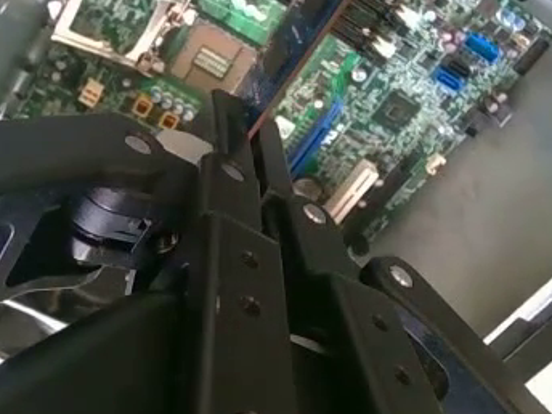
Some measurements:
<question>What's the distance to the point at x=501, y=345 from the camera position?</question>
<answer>approximately 27.8 cm</answer>
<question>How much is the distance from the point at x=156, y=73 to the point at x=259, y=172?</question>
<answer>approximately 24.5 cm</answer>
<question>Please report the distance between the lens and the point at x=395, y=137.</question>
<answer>approximately 39.4 cm</answer>
